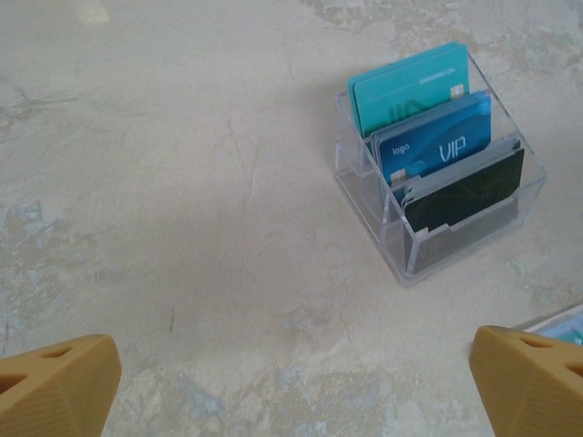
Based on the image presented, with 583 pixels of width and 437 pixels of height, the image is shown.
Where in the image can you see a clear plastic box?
(437,250)

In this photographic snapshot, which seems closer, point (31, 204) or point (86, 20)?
point (31, 204)

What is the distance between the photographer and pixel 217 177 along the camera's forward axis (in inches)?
10.46

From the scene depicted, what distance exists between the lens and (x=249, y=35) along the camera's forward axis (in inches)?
12.91

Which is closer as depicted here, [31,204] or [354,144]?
[354,144]

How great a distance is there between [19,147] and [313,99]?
0.23 metres

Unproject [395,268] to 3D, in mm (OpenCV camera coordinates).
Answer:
(72, 35, 237)

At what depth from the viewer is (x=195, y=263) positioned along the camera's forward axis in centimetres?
23.9

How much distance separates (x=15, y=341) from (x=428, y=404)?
253mm

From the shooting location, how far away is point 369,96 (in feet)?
0.71

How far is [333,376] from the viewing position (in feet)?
0.70

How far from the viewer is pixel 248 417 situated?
0.666 feet

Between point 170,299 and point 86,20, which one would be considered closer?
point 170,299

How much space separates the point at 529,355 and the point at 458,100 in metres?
0.19

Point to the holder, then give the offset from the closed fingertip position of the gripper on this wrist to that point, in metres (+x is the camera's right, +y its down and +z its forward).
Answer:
(454,240), offset (0.104, -0.019, 0.129)

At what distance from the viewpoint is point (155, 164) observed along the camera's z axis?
269 millimetres

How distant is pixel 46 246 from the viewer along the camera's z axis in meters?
0.24

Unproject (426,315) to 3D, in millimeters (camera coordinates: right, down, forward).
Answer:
(90, 64, 229)

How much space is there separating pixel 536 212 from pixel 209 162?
248mm
